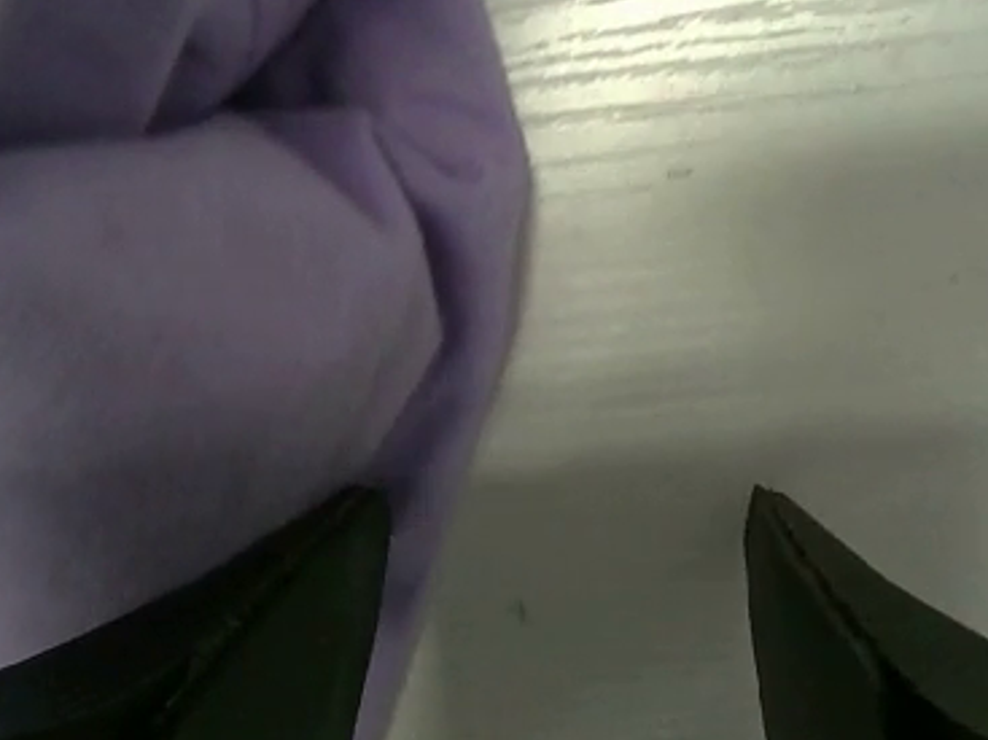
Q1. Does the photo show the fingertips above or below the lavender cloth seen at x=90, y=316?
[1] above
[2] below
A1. 2

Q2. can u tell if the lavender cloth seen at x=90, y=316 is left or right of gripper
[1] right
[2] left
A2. 2

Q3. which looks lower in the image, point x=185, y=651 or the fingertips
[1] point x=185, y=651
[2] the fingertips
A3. 1

